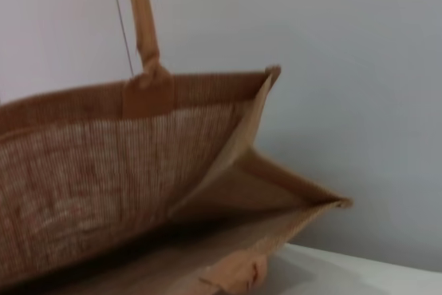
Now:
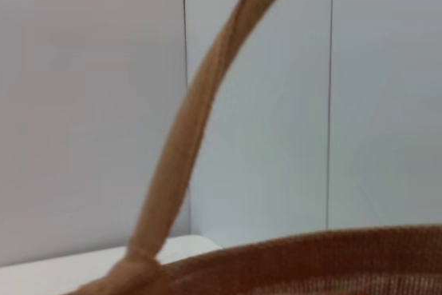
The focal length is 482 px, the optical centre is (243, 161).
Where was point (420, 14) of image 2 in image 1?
out of view
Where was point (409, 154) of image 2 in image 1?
[189, 45]
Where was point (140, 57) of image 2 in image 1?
out of view
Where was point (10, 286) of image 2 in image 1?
out of view
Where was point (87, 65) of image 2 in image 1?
out of view
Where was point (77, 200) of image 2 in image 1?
out of view
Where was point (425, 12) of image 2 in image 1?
out of view
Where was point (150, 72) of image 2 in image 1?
out of view
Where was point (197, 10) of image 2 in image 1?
out of view
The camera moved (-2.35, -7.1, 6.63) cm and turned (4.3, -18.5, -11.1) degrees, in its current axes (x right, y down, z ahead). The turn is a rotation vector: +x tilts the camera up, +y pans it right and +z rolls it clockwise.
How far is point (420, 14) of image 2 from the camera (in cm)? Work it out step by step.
Same point in image 1: out of view, so can't triangulate
Depth: about 43.0 cm
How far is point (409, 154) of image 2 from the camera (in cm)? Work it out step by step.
Same point in image 1: (189, 45)
Lens distortion: small
Corrected for the turn = (189, 45) rotated by (-4.3, 18.5, 11.1) degrees = (365, 88)
Disparity in y = 88 - 154 = -66 px
Pixels from centre = 88 - 161 = -73 px
Depth = (focal length * move down - pixels from centre * move ahead) / disparity = (482 * (-7.1) - (-73) * 6.63) / (-66) = (-3422.2 - (-483.99)) / (-66) = -2938.21 / (-66) = 44.5 cm
